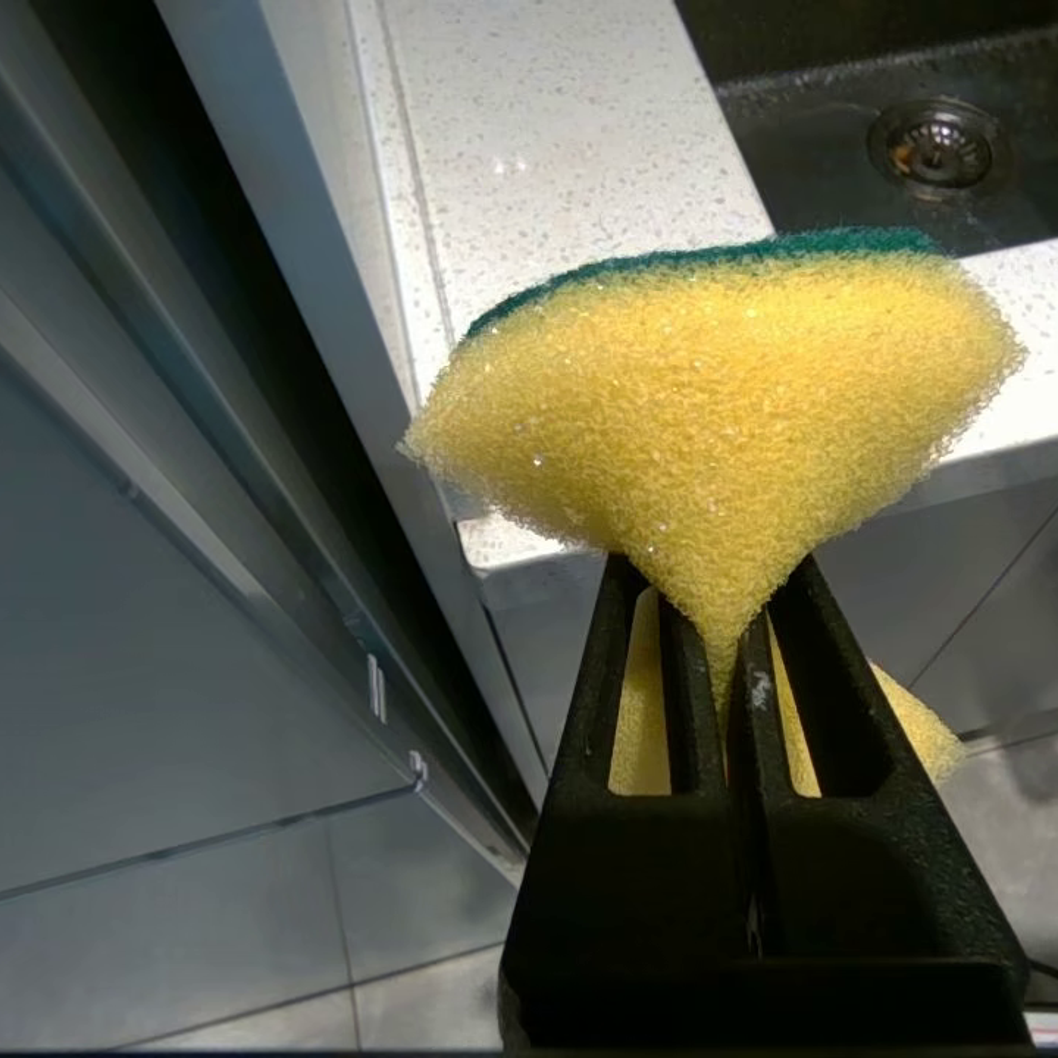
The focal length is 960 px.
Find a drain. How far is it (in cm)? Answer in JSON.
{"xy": [935, 137], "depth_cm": 74.8}
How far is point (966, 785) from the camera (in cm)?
114.7
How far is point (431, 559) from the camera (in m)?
0.367
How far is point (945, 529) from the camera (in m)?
0.498
